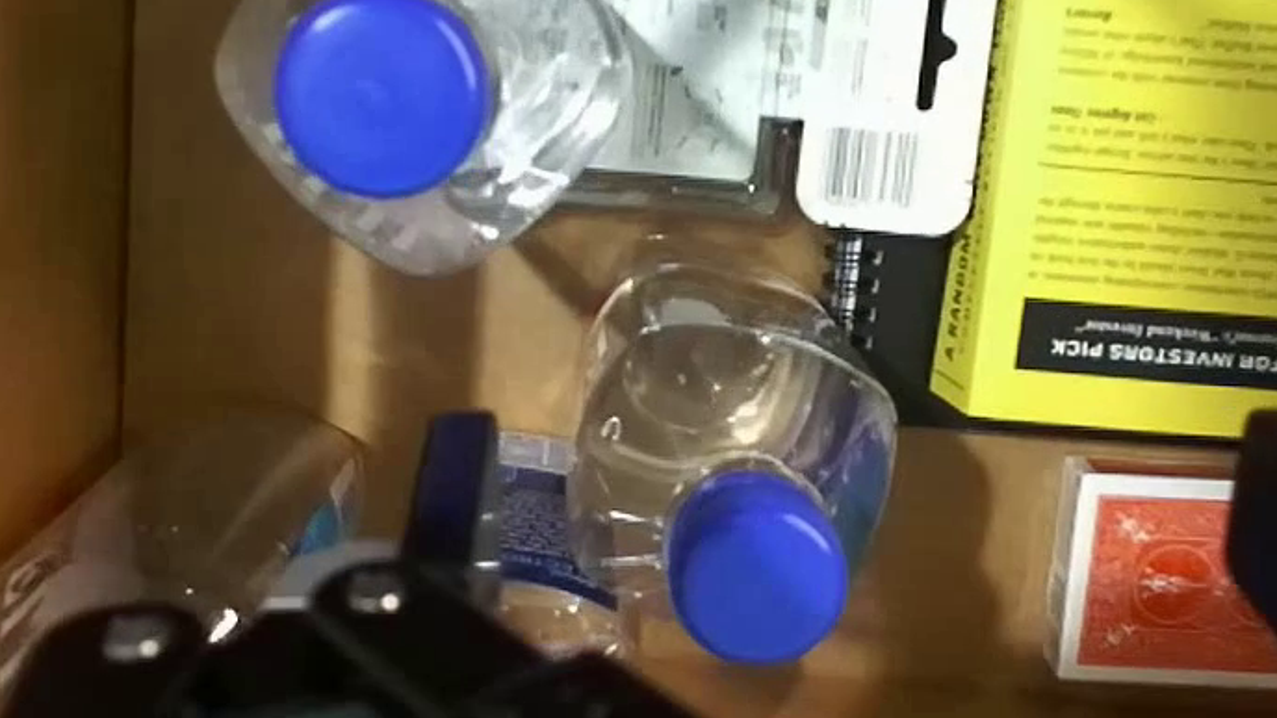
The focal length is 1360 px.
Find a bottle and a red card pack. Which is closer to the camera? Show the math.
Bottle: at (427, 56), depth ≈ 18.6 cm
Red card pack: at (1160, 626), depth ≈ 40.0 cm
Depths: 18.6 < 40.0
Closer: bottle
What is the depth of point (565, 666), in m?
0.098
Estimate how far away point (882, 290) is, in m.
0.383
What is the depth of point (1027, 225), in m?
0.355
